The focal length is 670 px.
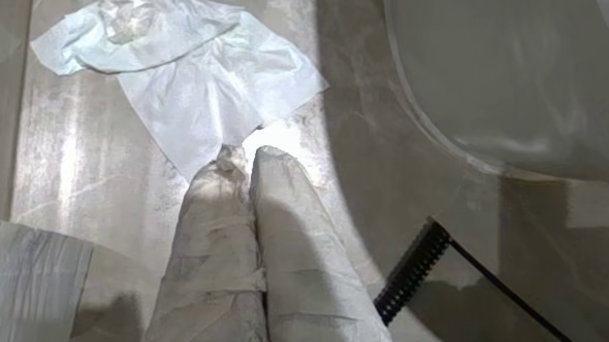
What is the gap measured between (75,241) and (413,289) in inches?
13.33

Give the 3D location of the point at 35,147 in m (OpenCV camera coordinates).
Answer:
(-0.261, -0.023, 0.622)

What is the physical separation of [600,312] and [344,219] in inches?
10.51

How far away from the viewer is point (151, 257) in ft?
2.064

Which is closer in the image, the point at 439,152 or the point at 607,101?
the point at 607,101

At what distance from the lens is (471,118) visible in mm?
650

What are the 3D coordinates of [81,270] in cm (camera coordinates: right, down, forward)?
(-18.2, 8.1, 52.3)

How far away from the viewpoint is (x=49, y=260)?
1.295 feet

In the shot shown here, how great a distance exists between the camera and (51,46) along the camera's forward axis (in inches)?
24.84

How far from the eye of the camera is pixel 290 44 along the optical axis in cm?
67.2

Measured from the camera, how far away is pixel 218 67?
25.44 inches

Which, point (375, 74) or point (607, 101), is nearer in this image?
point (607, 101)

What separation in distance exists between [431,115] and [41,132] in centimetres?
37.7

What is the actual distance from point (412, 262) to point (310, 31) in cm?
24.6

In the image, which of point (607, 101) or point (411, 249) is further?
point (411, 249)

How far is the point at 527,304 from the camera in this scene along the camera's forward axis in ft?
2.274

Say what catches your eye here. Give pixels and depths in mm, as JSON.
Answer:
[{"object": "crumpled tissue", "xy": [193, 68], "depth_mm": 643}, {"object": "floor", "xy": [79, 140], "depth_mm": 630}]

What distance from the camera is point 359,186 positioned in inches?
26.56
